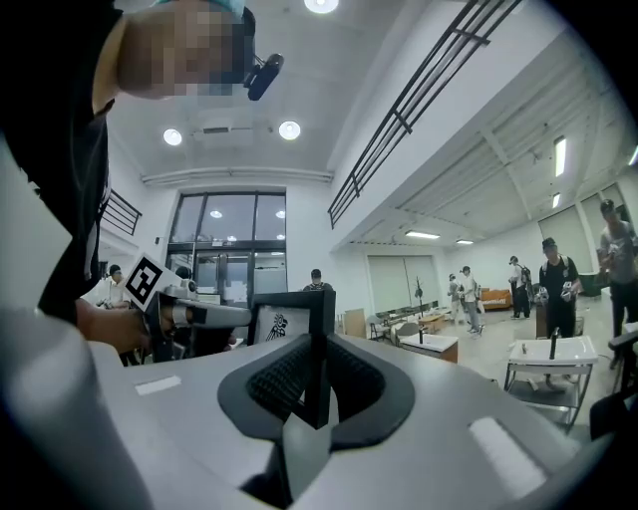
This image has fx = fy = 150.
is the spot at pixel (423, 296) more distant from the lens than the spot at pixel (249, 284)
Yes

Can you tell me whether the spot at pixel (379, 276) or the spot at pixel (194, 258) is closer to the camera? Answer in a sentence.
Between the spot at pixel (379, 276) and the spot at pixel (194, 258), the one more in the foreground is the spot at pixel (194, 258).

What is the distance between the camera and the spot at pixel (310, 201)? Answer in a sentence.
The camera sees the spot at pixel (310, 201) at a depth of 4.50 m.

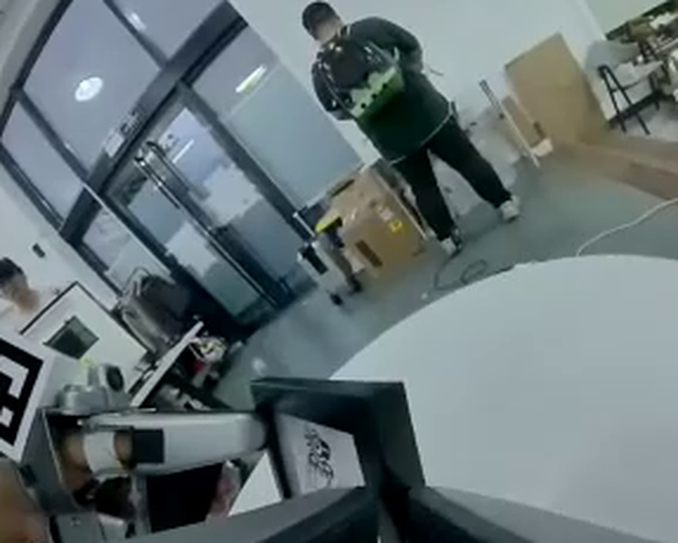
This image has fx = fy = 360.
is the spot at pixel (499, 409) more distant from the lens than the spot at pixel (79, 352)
No

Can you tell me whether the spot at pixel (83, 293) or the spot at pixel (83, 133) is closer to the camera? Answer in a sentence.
Between the spot at pixel (83, 293) and the spot at pixel (83, 133), the one more in the foreground is the spot at pixel (83, 293).

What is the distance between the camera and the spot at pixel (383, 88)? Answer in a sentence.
The camera sees the spot at pixel (383, 88) at a depth of 1.63 m.

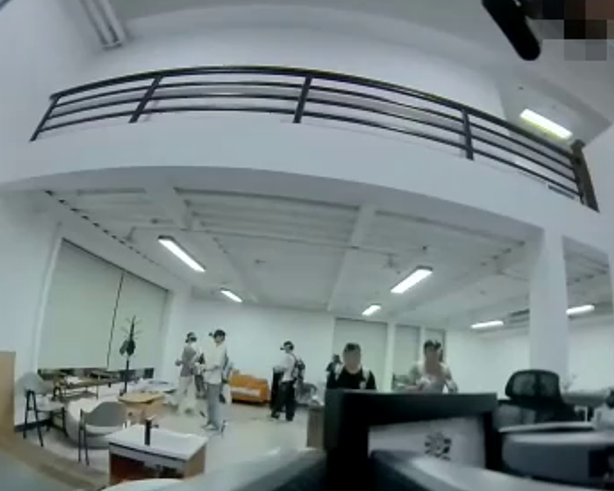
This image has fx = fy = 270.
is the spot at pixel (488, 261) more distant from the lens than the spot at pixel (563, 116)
No

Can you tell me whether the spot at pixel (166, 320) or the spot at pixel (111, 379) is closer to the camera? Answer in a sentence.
Between the spot at pixel (166, 320) and the spot at pixel (111, 379), the one more in the foreground is the spot at pixel (111, 379).

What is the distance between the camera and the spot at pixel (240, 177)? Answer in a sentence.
The camera sees the spot at pixel (240, 177) at a depth of 2.04 m.

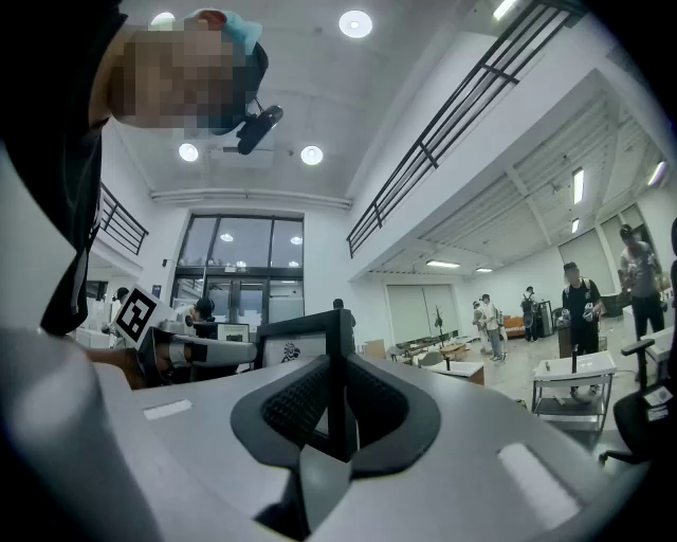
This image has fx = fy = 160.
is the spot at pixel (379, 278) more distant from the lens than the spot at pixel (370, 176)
Yes

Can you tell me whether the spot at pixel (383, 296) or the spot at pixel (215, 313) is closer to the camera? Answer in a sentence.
Between the spot at pixel (383, 296) and the spot at pixel (215, 313), the one more in the foreground is the spot at pixel (215, 313).

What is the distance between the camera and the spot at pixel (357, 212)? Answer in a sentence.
The camera sees the spot at pixel (357, 212) at a depth of 4.48 m.

